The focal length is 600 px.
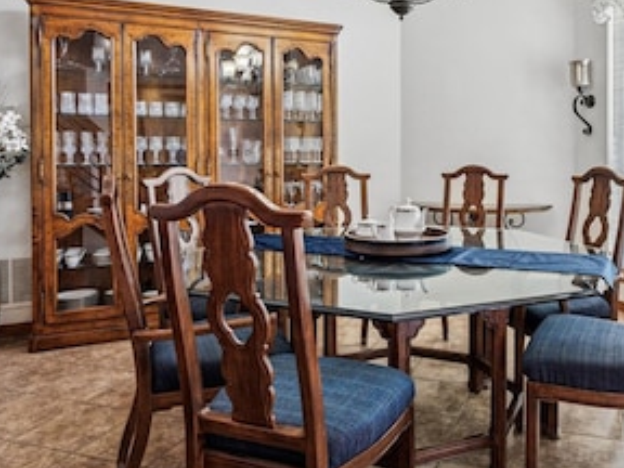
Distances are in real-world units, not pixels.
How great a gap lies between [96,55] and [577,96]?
3.15 meters

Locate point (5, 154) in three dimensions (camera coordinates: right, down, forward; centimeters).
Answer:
(-163, -46, 362)

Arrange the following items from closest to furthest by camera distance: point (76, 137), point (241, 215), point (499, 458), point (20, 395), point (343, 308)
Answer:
point (241, 215)
point (343, 308)
point (499, 458)
point (20, 395)
point (76, 137)

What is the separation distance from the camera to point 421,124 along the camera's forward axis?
4.56 m

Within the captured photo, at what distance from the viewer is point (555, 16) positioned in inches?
159

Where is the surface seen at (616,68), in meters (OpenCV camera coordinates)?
(2.10, -1.14, 3.72)

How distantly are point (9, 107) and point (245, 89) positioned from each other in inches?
53.2

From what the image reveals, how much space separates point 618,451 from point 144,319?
1.73 meters

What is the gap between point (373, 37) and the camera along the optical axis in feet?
14.8

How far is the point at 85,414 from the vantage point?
286 centimetres

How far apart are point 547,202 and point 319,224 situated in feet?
5.52

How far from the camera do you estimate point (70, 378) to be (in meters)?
3.31

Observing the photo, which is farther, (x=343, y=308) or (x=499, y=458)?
(x=499, y=458)

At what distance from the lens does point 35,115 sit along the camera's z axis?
3579 mm

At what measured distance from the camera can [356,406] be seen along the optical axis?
1541 millimetres

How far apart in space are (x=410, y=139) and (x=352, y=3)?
1.14m

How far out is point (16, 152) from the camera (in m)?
3.60

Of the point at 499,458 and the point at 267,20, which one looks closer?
the point at 499,458

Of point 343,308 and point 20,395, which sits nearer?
point 343,308

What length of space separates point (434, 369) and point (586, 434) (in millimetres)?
895

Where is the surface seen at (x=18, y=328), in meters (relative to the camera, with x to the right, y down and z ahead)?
(-1.68, 0.53, 4.03)

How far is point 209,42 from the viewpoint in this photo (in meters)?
3.80

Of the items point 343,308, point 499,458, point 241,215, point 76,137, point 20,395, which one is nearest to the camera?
point 241,215
